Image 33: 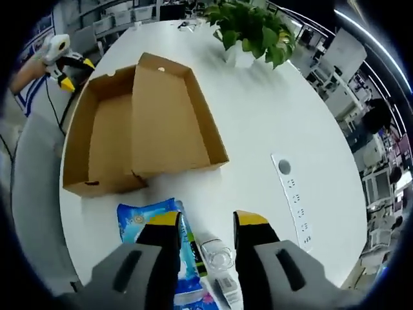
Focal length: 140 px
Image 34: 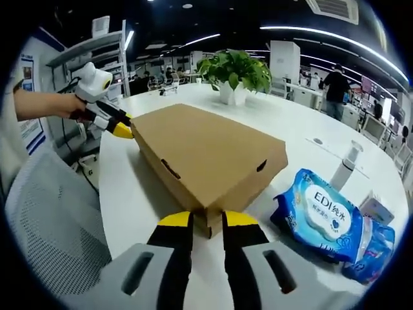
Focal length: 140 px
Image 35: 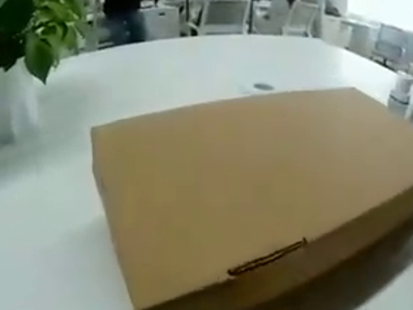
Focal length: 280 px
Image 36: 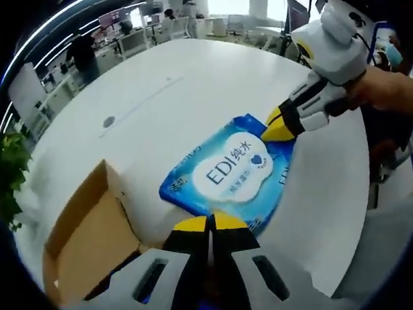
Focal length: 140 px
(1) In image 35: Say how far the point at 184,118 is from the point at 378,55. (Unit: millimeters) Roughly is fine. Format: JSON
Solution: {"result_mm": 4735}
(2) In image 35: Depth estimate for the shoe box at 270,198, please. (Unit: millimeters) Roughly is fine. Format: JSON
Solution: {"result_mm": 139}
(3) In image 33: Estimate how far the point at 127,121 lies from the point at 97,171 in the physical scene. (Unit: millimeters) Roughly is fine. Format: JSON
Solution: {"result_mm": 144}
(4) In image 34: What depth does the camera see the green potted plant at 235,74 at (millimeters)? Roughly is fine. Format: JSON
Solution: {"result_mm": 495}
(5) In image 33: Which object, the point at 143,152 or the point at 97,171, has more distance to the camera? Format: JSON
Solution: {"result": "point at 97,171"}
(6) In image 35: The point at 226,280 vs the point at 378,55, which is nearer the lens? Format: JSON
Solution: {"result": "point at 226,280"}
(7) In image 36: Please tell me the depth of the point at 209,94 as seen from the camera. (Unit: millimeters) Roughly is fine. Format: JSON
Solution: {"result_mm": 298}
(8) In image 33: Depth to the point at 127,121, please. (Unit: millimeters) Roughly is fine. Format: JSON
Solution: {"result_mm": 291}
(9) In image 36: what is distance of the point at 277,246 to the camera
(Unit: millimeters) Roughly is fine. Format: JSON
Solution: {"result_mm": 135}
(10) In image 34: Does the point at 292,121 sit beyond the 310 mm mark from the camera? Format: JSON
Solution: {"result": true}
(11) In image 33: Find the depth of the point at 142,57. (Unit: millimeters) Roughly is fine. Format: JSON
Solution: {"result_mm": 255}
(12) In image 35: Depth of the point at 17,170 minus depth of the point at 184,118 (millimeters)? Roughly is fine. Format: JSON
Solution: {"result_mm": 103}
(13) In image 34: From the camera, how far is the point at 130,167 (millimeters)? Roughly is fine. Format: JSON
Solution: {"result_mm": 281}
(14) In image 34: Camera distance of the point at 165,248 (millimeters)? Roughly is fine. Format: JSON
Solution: {"result_mm": 58}
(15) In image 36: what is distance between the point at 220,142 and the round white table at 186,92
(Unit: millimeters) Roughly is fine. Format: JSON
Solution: {"result_mm": 196}
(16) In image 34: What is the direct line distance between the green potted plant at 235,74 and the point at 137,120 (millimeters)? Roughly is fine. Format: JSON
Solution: {"result_mm": 438}
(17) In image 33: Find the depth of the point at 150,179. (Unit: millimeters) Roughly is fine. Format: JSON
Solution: {"result_mm": 246}
